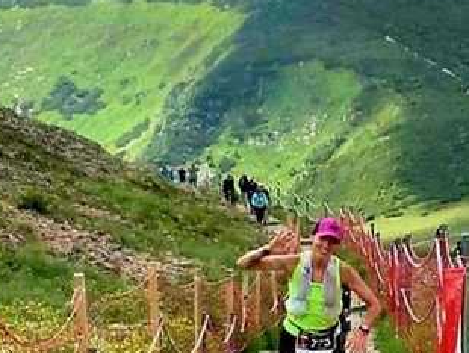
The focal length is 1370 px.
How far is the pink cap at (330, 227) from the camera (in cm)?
729.7
